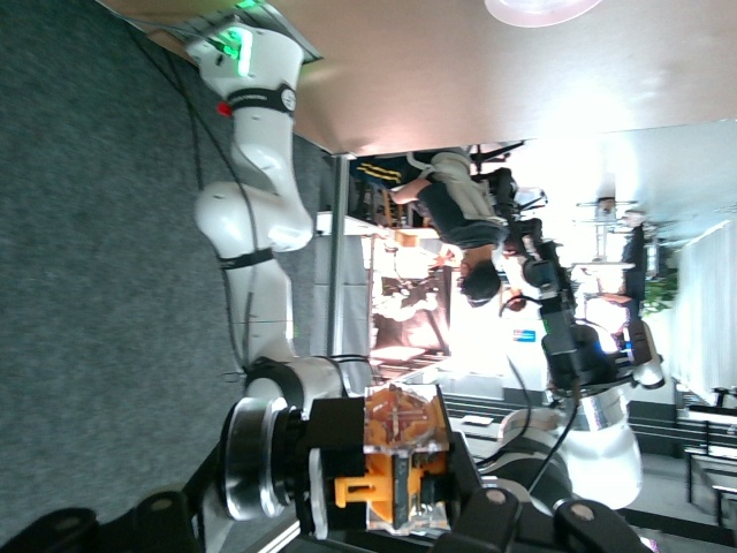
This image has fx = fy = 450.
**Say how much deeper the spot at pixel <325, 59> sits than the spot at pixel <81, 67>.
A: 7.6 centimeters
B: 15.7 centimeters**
B

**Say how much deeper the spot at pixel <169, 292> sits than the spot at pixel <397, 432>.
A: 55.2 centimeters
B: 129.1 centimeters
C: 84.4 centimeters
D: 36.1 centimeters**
C

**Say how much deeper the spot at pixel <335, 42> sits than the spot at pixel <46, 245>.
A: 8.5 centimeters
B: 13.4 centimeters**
B

